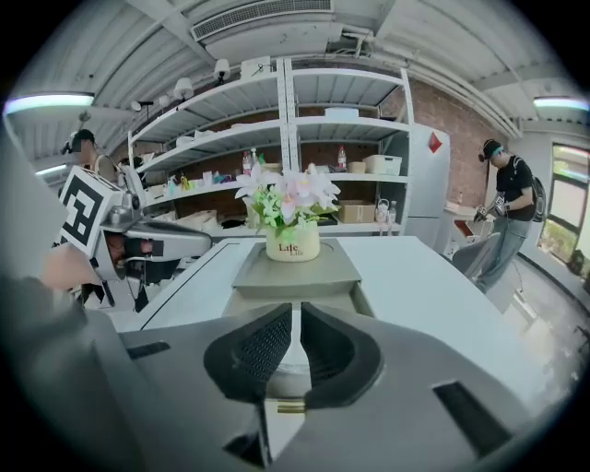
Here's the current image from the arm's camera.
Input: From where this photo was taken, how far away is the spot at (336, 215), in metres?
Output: 1.318 metres
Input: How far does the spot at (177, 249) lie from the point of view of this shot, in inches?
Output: 5.1 inches
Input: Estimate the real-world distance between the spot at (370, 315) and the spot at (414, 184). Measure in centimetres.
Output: 132.8 centimetres
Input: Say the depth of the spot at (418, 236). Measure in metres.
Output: 1.140 metres
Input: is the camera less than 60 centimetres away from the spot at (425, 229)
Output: no
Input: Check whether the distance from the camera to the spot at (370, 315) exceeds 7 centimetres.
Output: yes
